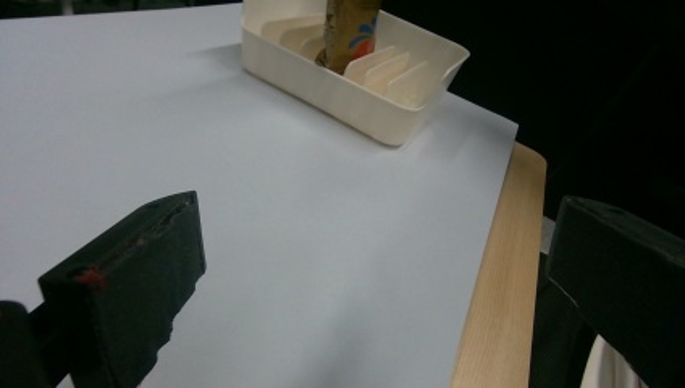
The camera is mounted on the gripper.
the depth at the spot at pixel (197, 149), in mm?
The range from the camera to the spot at pixel (197, 149) is 280mm.
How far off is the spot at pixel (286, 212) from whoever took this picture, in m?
The camera sees the spot at pixel (286, 212) at a depth of 0.256m.
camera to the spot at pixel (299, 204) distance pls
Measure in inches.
Measured from the camera, the spot at pixel (299, 204) is 10.5in away.
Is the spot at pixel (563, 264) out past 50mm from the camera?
yes
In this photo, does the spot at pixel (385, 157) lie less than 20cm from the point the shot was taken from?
no
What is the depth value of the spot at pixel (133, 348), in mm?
The distance from the camera to the spot at pixel (133, 348) is 62mm.
